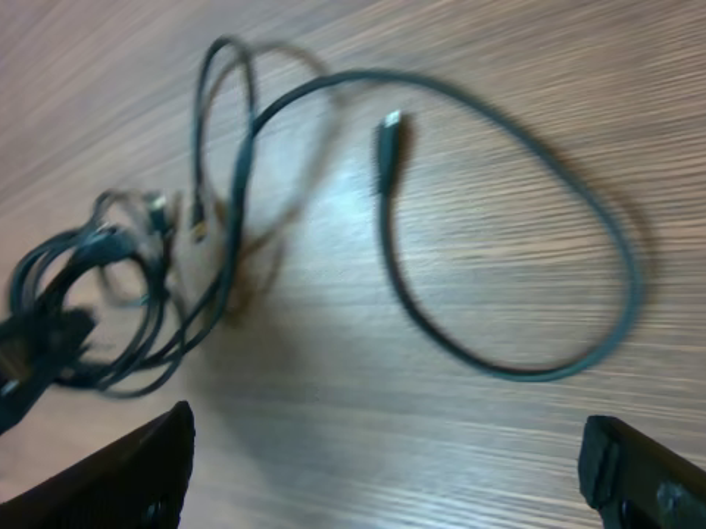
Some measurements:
Q: The spot at <227, 237> is less than 80 cm from camera, true? (yes/no)
A: yes
Q: What's the camera's distance to the spot at <25, 360>, in centimetres? Round it.
A: roughly 30 cm
Q: Looking at this photo, what's the depth of the spot at <643, 382>, in centimetres? Round it.
A: roughly 20 cm
Q: What's the depth to the spot at <119, 175>, in centimetres? Round it.
A: roughly 43 cm
Q: in the picture how much farther away the spot at <259, 453> is than the spot at <428, 413>
Answer in centimetres. Round it.
A: roughly 9 cm
Q: Can you tell how far the spot at <567, 382> is from the camera, in centimetres? Round it.
A: roughly 22 cm
Q: distance the spot at <119, 175> and the spot at <25, 360>
Answer in centimetres. Round it.
A: roughly 18 cm
Q: Checking: how far is the spot at <259, 453> from the spot at <567, 382>, in centimetres? Round it.
A: roughly 23 cm
